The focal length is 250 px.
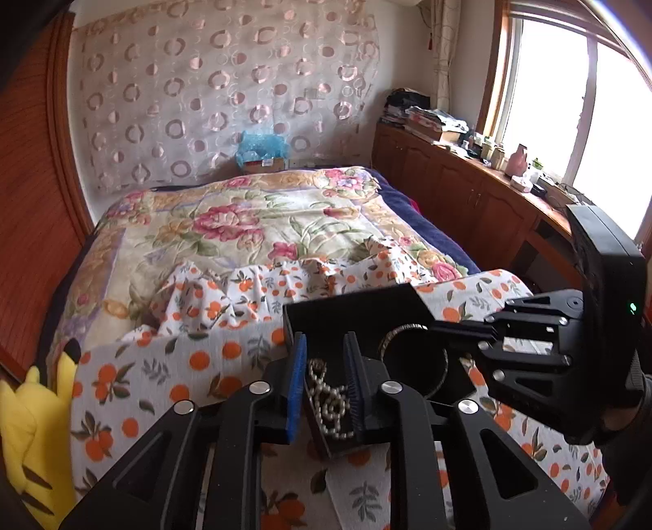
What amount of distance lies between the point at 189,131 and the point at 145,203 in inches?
33.02

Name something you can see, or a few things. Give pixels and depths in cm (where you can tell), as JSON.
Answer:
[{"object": "silver bangle", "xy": [408, 330]}, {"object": "black box", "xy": [359, 304], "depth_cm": 23.2}, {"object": "orange-print cloth", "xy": [163, 379], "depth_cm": 19.1}, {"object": "pearl necklace", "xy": [330, 402]}]

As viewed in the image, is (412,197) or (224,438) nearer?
(224,438)

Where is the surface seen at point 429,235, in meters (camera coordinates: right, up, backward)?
(0.427, 0.172, -0.960)

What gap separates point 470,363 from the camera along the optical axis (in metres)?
0.241

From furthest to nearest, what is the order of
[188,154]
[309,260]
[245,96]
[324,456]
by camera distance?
[188,154] → [245,96] → [309,260] → [324,456]

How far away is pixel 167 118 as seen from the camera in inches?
47.87

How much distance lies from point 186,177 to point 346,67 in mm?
1479

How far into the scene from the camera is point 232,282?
602 mm

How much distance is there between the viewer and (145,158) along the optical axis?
4.350 feet

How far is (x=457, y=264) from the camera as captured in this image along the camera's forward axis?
83.3 cm

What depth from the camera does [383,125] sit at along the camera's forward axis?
5.830ft

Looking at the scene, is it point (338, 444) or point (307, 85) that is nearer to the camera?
point (338, 444)

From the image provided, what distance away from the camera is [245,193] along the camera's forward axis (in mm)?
1063

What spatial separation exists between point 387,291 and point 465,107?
2.025m

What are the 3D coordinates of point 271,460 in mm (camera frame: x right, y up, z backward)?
(-44, -147, -159)

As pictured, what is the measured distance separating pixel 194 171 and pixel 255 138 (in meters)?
0.524

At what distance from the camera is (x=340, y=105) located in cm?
161.1
